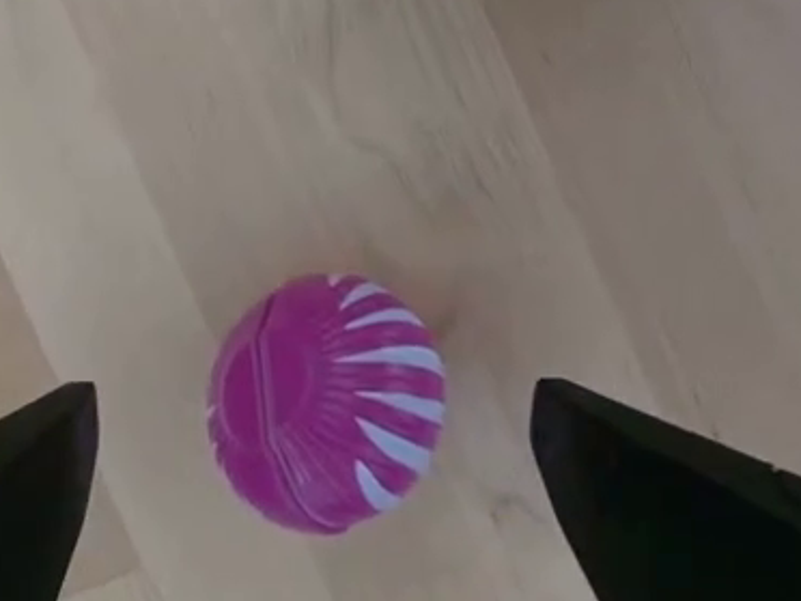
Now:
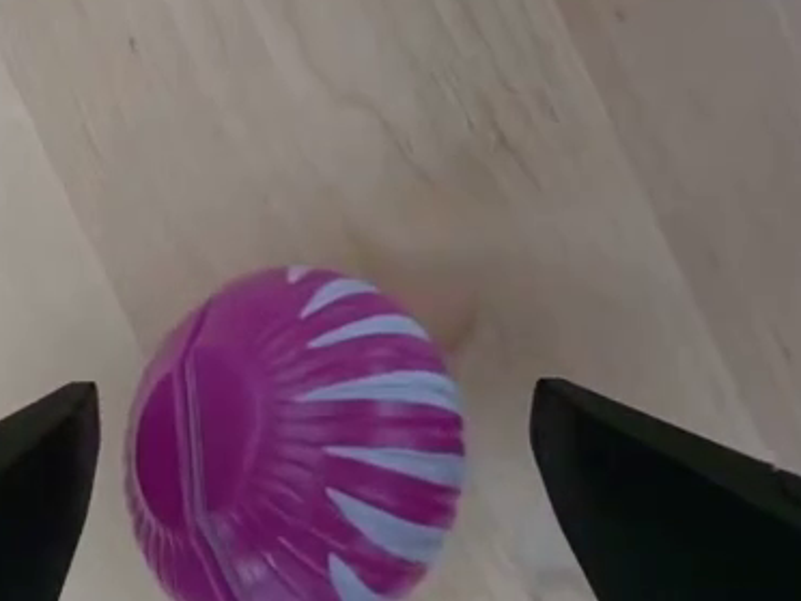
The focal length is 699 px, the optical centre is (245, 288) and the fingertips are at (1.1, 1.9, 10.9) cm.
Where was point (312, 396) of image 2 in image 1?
[346, 359]
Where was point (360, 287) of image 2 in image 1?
[377, 289]
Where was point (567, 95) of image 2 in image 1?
[526, 154]
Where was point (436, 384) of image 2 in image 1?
[428, 355]
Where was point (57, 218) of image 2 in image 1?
[147, 228]
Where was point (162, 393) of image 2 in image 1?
[243, 354]
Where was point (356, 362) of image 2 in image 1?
[375, 339]
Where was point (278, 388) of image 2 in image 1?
[323, 354]
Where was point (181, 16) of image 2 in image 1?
[248, 82]
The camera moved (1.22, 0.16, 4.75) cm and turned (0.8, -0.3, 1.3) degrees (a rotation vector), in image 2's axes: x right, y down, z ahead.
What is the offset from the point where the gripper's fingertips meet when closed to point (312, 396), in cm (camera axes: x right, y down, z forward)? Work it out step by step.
Match in image 1: (346, 359)
Lens distortion: small
With the camera's turn undone = (346, 359) rotated by (-0.8, 0.3, -1.3) degrees = (352, 367)
Parallax in x = 352 - 312 = 40 px
Pixels from centre = 352 - 245 = 107 px
Depth = (focal length * move right - pixels from centre * move ahead) / parallax = (699 * 1.22 - 107 * 4.75) / 40 = (852.78 - 508.25) / 40 = 344.53 / 40 = 8.6 cm
Right of the camera = (x - centre x) * depth / focal length = (312 - 245) * 8.6 / 699 = 0.8 cm
Down from the camera = (y - centre y) * depth / focal length = (396 - 288) * 8.6 / 699 = 1.3 cm
Offset = (right, down, depth) - fingertips = (0.8, 1.3, 8.6) - (1.1, 1.9, 10.9) = (-0.3, -0.6, -2.3) cm
Between the fingers? maybe
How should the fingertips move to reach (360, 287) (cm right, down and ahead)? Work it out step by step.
Match in image 1: (377, 289)
Lens distortion: small
With the camera's turn undone = (377, 289) rotated by (-0.8, 0.3, -1.3) degrees = (381, 296)
Parallax in x = 381 - 360 = 21 px
Pixels from centre = 381 - 245 = 136 px
Depth = (focal length * move right - pixels from centre * move ahead) / parallax = (699 * 1.22 - 136 * 4.75) / 21 = (852.78 - 646) / 21 = 206.78 / 21 = 9.8 cm
Right of the camera = (x - centre x) * depth / focal length = (360 - 245) * 9.8 / 699 = 1.6 cm
Down from the camera = (y - centre y) * depth / focal length = (287 - 288) * 9.8 / 699 = 0.0 cm
Offset = (right, down, depth) - fingertips = (1.6, 0.0, 9.8) - (1.1, 1.9, 10.9) = (0.5, -1.9, -1.1) cm
Between the fingers? no
